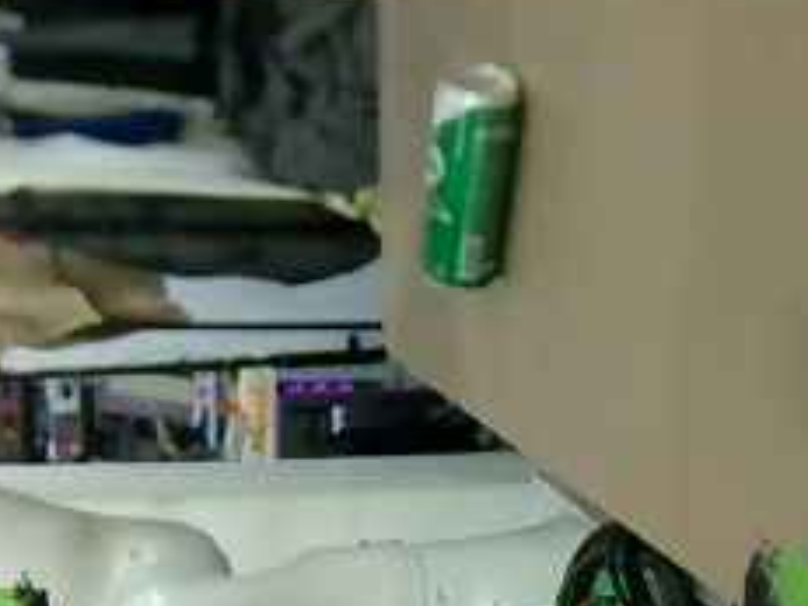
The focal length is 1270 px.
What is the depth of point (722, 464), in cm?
51.1
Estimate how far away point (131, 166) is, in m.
2.06
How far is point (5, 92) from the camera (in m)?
2.03
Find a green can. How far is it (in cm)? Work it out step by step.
Position in the image: (480, 103)
Edge pixels: (468, 286), (476, 69)
Apparent size = √((476 − 468)² + (286 − 69)²) = 217 px
Real size ≈ 14.0 cm
Depth = focal length × real size ÷ apparent size = 1270 × 14.0 ÷ 217 = 81.9 cm
